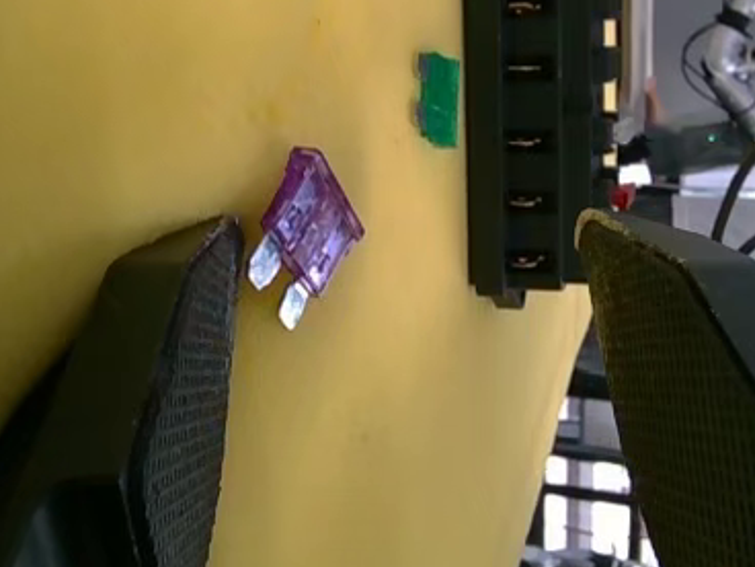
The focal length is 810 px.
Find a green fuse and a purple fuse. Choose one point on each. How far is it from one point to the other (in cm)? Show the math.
Green fuse: at (440, 72), depth ≈ 16.4 cm
Purple fuse: at (312, 224), depth ≈ 11.0 cm
Offset across the image ≈ 3.7 cm
Depth offset = 16.4 − 11.0 = 5.4 cm
Straight-line distance = √(offset across the image² + depth offset²) = √(3.7² + 5.4²) = 6.5 cm
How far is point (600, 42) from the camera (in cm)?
19.1
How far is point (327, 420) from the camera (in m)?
0.120
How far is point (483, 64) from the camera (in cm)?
18.9
